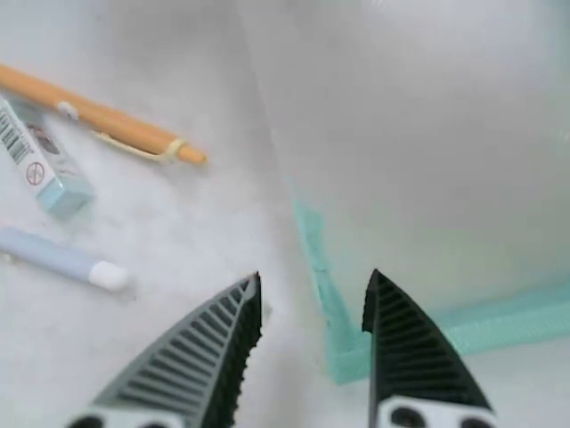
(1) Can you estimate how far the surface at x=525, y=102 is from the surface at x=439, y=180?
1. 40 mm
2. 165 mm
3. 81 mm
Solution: 1
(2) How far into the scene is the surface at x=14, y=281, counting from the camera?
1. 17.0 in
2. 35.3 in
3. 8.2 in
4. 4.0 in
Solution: 3
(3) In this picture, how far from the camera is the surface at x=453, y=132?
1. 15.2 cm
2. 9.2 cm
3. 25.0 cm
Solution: 1
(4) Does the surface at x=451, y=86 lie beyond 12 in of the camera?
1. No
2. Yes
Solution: 1
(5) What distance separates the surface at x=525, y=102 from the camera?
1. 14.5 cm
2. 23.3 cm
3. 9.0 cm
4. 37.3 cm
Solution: 1
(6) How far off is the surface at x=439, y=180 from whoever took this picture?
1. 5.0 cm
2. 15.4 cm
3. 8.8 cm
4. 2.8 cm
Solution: 2
